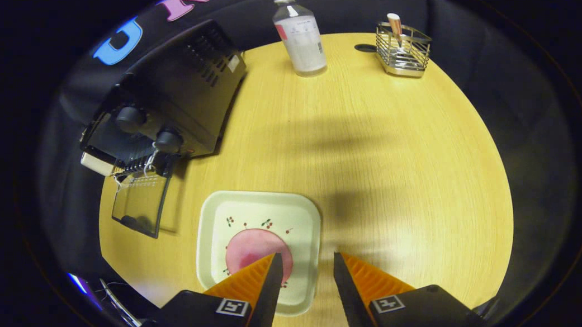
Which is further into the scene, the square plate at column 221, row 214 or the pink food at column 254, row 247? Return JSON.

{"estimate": "square plate"}

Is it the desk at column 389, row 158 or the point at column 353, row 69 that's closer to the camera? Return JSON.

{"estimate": "desk at column 389, row 158"}

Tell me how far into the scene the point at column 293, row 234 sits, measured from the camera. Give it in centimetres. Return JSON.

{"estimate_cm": 17.9}

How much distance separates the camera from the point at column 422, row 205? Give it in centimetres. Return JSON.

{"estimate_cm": 14.6}

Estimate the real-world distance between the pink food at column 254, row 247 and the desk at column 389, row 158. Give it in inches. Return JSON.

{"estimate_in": 7.4}

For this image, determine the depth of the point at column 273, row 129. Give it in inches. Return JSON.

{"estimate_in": 9.9}

